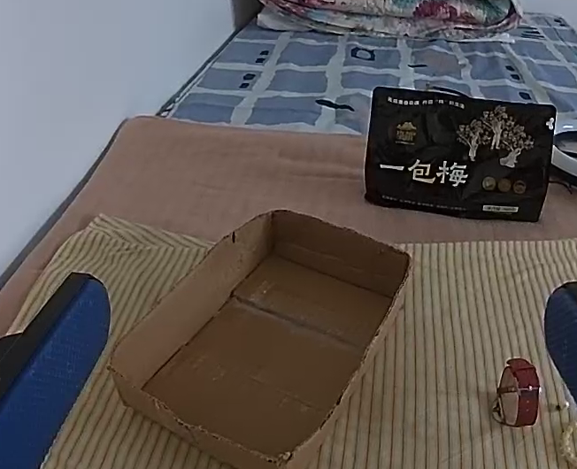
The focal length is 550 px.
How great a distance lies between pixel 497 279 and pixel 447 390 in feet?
0.556

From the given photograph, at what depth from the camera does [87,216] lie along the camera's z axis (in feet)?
2.188

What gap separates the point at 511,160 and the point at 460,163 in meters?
0.065

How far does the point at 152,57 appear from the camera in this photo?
0.915 meters

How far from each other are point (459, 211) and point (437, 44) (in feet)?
2.507

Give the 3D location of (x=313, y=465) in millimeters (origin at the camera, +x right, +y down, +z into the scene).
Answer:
(17, 186, 411)

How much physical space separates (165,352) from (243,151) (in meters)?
0.400

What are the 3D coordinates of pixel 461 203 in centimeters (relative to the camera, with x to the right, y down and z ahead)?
(21.7, -3.6, 66.5)

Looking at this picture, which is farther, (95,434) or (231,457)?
(95,434)

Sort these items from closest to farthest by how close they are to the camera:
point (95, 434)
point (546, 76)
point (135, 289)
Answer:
point (95, 434), point (135, 289), point (546, 76)

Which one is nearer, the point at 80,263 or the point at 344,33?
the point at 80,263

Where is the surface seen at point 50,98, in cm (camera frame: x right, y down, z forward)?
(-30.4, -16.1, 63.3)

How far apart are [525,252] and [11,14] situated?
651mm

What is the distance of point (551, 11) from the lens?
1.620 m

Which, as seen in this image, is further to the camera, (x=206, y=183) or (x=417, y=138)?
(x=206, y=183)

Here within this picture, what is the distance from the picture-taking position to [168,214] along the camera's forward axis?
677 mm

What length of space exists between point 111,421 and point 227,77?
0.829 m

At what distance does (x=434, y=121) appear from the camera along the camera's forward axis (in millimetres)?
643

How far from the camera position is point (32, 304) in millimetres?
535

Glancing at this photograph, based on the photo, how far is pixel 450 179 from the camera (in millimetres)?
659

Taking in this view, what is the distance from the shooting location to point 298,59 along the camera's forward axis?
1.179 metres

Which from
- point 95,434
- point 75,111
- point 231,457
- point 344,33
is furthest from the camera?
point 344,33

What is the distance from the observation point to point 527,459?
0.396 m
